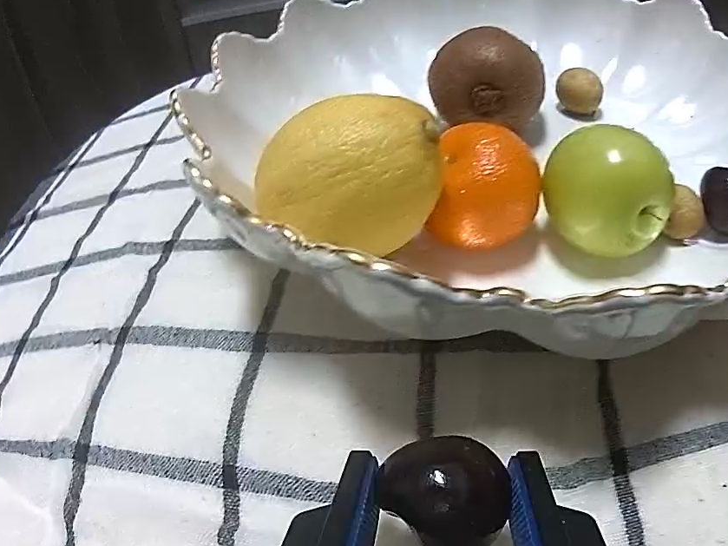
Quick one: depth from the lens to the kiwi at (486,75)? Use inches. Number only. 8.4
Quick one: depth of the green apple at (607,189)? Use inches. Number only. 6.5
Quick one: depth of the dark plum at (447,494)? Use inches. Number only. 4.2
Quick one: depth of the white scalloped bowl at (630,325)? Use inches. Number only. 4.5
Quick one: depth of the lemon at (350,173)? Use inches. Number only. 5.5
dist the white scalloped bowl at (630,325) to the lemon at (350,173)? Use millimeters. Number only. 83
